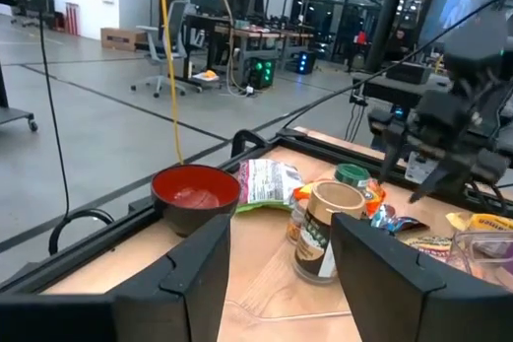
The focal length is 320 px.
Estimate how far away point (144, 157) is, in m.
2.426
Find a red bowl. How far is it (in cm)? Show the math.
Position in the image: (194, 188)
Edges: (157, 211), (232, 175)
Span in the image = sqrt((232 - 157)**2 + (211 - 175)**2) = 83 px
Real span ~ 11.0 cm
Distance from the camera = focal length * real span / span in the image = 320 * 11.0 / 83 = 42.4 cm
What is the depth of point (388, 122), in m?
0.449
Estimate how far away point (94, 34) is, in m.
5.884
